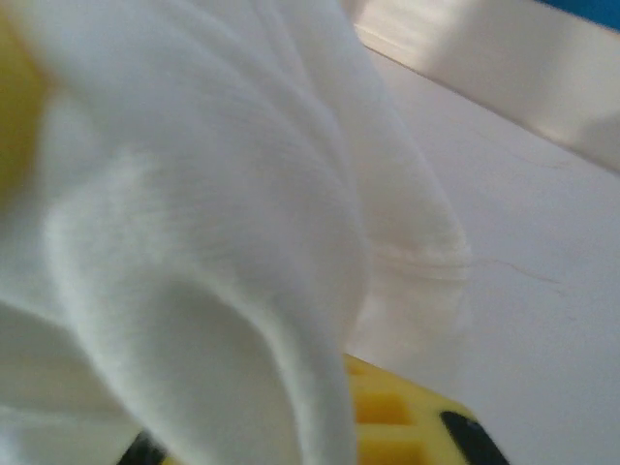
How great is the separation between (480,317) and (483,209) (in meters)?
0.124

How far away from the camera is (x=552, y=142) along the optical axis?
46.6cm

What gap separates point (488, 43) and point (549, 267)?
28.4 centimetres

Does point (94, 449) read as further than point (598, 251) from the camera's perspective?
No

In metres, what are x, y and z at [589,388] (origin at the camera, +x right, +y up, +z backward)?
(0.203, -0.113, -0.272)

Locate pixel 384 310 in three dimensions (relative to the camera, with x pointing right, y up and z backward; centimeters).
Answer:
(5.8, -5.9, -29.0)

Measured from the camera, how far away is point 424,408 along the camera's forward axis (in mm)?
68

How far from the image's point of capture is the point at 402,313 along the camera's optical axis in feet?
0.953

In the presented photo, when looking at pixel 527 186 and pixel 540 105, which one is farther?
pixel 540 105

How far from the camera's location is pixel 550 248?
1.162 feet

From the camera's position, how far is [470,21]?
45.4 centimetres

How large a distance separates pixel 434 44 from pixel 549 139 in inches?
7.44

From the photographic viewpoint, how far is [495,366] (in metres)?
0.273

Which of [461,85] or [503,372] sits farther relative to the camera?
[461,85]

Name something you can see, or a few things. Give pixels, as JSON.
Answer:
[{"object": "t-shirt", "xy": [213, 213]}]

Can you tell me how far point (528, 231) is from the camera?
0.365 meters

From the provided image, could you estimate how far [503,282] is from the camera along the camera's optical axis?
32.2 cm

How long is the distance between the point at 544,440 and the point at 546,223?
211mm
